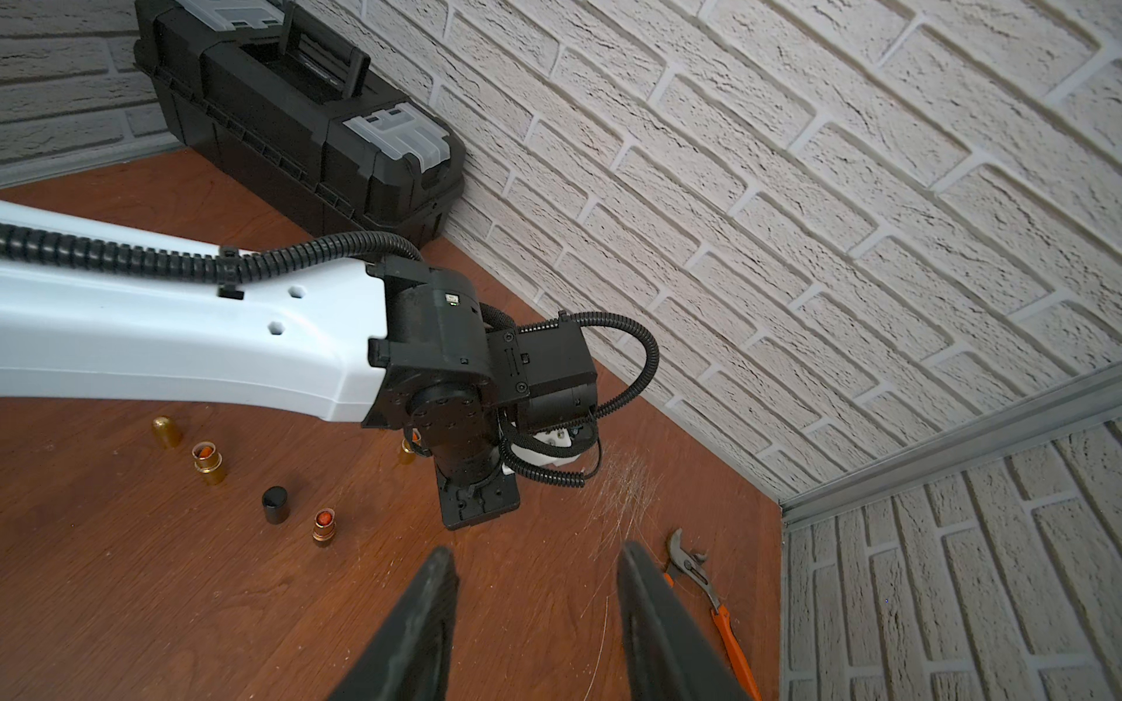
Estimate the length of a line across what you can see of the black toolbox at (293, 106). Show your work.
Physical span ≈ 24.4 cm
Edge pixels: (240, 181), (343, 39)
Span in pixels = √((343 − 240)² + (181 − 39)²) = 175 px
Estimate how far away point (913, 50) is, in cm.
38.1
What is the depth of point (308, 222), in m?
0.580
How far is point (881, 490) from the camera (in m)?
0.595
